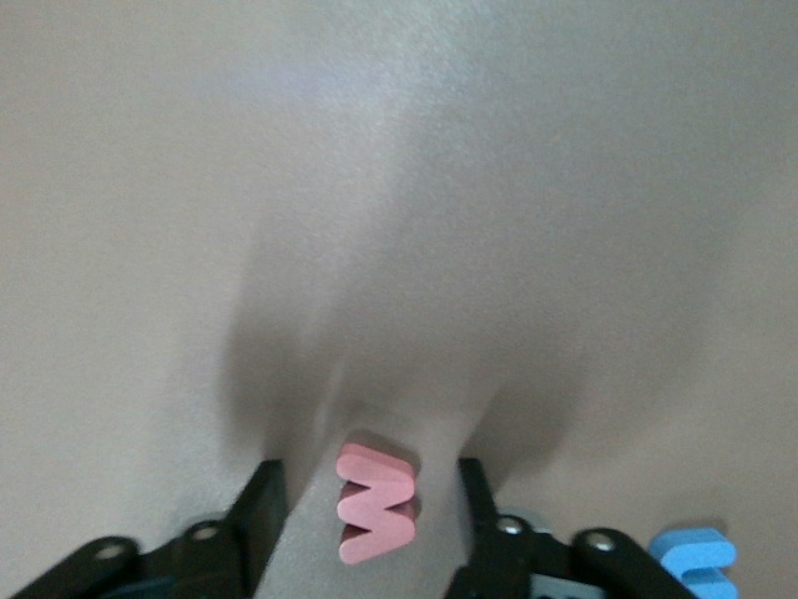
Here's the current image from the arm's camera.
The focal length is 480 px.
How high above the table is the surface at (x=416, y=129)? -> 0 mm
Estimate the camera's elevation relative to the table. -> 145 mm
